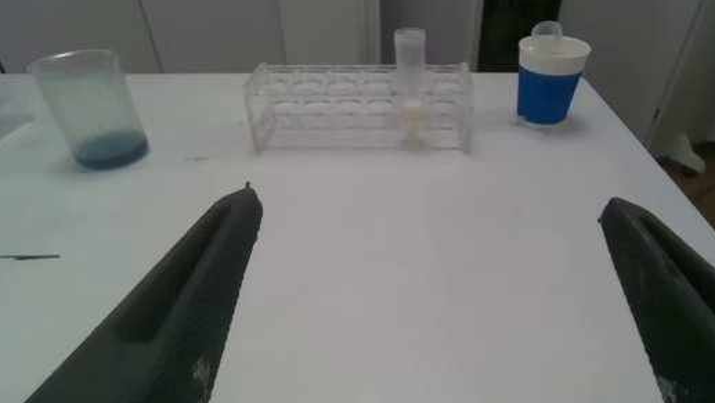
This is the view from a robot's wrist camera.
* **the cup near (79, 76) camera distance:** 16 inches
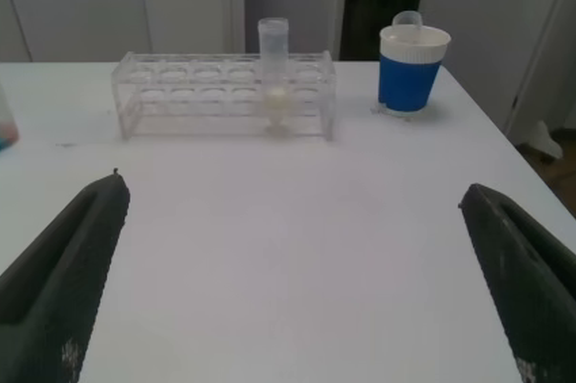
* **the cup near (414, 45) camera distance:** 19 inches
